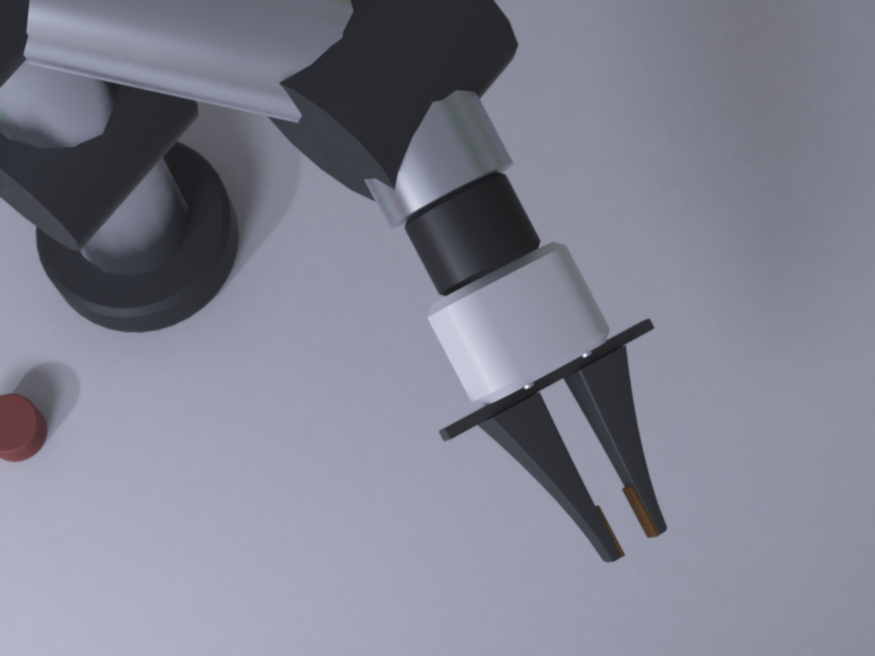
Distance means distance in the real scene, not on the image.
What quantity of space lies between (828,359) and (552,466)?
10.03 inches

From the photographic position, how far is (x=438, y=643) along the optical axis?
3.417ft

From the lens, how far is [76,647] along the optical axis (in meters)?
1.057

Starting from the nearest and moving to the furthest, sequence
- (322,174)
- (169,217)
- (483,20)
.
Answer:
(483,20)
(169,217)
(322,174)

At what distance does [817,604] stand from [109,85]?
0.474m

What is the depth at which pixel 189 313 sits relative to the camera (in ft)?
3.639

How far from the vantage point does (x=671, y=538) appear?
1051 millimetres

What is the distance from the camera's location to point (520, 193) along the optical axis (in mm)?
1129

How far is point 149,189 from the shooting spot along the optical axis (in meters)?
1.023

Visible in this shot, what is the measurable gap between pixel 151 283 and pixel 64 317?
7.0cm

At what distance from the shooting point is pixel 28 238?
114.5 cm

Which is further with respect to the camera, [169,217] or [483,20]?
[169,217]

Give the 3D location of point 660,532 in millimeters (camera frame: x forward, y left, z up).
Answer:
(910, -109, -99)

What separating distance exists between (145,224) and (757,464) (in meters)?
0.371

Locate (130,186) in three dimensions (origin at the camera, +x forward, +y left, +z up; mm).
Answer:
(979, 161, 74)

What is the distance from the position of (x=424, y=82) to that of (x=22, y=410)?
35.4 cm

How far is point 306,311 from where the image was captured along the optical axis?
3.656 feet

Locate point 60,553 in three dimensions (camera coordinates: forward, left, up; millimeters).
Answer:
(1076, 217, -130)

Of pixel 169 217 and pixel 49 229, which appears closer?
pixel 49 229

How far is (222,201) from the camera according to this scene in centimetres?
110.5

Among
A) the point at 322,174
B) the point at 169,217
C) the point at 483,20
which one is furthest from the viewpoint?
the point at 322,174

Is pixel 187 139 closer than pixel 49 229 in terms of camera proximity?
No

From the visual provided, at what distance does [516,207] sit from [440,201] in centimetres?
3.9
